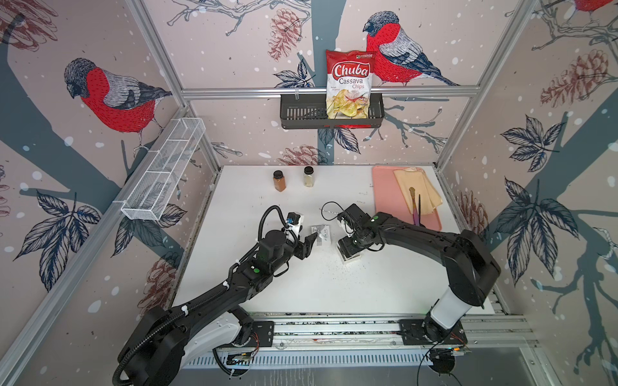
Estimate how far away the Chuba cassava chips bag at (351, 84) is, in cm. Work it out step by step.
Actual size ≈ 24.1 cm
Opposite edges: (351, 50), (351, 118)
Size in pixels = 118 - 50 = 68 px
Focal length ≈ 230 px
Distance from the camera = focal length · actual size / size in pixels = 230 · 24.1 / 68 = 81.5 cm
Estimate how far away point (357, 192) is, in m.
1.120
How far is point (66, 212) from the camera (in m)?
0.535
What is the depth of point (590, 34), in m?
0.560
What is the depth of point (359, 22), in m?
0.800
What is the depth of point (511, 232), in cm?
80.5
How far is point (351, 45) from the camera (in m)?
0.851
